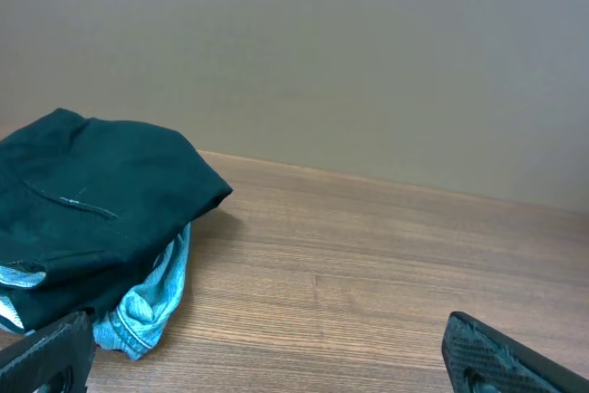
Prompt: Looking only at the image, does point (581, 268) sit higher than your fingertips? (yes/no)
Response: Yes.

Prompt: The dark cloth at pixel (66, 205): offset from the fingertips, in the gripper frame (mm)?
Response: 184 left; 73 down; 218 forward

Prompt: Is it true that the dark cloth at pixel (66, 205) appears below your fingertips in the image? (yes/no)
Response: No.

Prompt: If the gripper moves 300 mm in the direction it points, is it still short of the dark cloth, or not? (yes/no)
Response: No.

